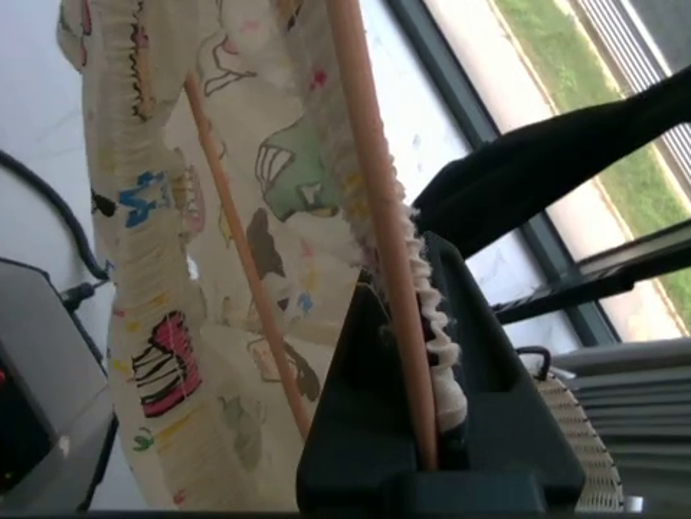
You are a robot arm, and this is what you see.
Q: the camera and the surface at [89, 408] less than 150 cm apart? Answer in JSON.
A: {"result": true}
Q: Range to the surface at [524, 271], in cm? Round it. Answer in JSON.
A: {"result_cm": 107}
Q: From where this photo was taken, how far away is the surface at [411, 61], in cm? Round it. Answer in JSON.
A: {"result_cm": 109}
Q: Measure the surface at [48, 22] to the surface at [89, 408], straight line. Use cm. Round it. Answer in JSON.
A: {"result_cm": 73}
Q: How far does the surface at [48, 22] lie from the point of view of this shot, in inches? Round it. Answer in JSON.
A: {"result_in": 36}
